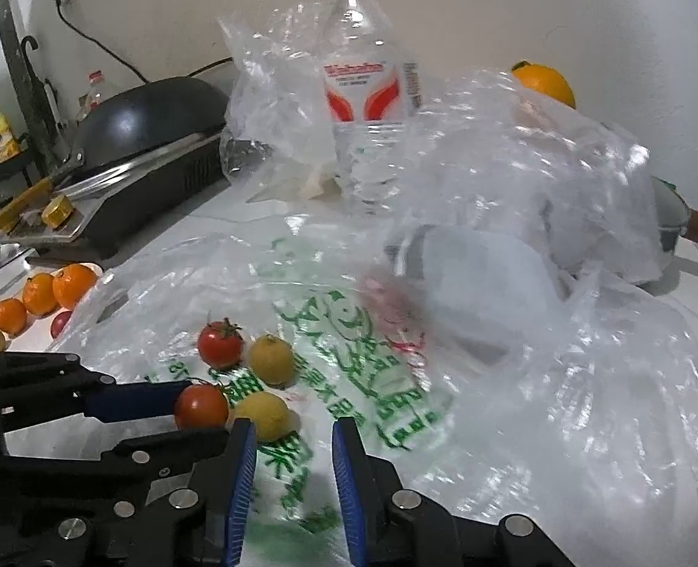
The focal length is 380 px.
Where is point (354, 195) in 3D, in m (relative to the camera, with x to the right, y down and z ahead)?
(0.005, -0.066, 0.277)

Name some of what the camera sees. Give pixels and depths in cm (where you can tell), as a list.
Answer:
- orange (546, 84): 34.0 cm
- water bottle (363, 97)
- yellow fruit (264, 416): 15.7 cm
- stove (157, 190): 41.7 cm

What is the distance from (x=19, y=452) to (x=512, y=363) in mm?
290

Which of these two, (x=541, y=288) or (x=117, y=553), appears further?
(x=541, y=288)

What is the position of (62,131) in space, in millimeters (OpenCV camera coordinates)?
(-836, -505, 825)

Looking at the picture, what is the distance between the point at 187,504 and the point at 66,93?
4.012ft

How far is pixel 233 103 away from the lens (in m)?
0.34

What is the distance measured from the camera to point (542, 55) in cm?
39.8

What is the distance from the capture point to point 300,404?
0.18 m

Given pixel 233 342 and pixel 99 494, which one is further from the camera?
pixel 233 342

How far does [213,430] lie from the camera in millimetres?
149

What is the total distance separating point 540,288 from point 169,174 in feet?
1.42

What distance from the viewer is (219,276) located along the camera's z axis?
0.22 meters

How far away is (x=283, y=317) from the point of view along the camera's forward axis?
0.22 meters

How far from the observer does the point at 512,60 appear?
42.4cm

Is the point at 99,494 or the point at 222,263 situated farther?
the point at 222,263

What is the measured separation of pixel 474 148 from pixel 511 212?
35 millimetres

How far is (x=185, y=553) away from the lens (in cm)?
5.5
